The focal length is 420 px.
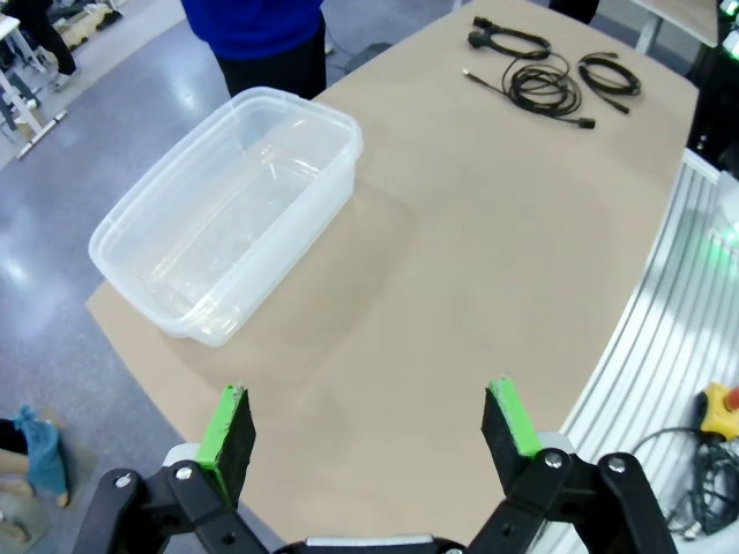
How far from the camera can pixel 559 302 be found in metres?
0.482

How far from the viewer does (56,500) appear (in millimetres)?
1167

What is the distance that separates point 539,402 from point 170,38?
3.420m

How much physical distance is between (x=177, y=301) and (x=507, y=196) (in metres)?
0.467

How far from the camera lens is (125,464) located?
4.110 feet

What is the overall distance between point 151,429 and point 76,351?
537 mm

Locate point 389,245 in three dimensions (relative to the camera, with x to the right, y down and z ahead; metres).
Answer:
(0.027, -0.049, 0.532)

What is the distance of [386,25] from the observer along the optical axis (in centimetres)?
232.5

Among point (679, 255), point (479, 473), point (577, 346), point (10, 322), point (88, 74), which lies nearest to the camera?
point (479, 473)

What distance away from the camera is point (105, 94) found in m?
2.329

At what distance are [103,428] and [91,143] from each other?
5.740 feet

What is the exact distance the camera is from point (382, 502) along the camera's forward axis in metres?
0.391

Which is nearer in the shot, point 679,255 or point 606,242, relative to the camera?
point 606,242

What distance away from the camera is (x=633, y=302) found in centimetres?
62.9

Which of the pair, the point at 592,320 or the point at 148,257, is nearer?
the point at 592,320

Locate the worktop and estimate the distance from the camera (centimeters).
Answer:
[462, 287], 49.9 centimeters

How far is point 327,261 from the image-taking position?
526 mm

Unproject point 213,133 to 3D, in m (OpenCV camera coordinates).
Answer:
(-0.210, -0.204, 0.517)
